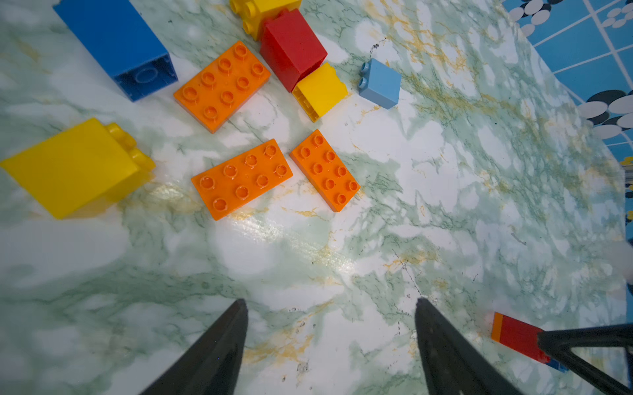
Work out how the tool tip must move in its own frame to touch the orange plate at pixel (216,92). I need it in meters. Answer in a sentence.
Go 0.080m to the left, 0.072m up and 0.109m forward.
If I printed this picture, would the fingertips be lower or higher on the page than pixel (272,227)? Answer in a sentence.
In the picture, the fingertips appear lower than pixel (272,227).
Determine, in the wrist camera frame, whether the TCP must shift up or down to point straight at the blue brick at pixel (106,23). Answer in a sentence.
It's up.
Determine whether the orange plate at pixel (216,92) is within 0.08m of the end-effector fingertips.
no
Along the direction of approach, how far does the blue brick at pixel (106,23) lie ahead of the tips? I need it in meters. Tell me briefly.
0.080m along the approach axis.
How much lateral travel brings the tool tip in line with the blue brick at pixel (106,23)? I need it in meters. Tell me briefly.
About 0.119m to the left.
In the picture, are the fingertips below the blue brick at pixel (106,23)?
Yes.
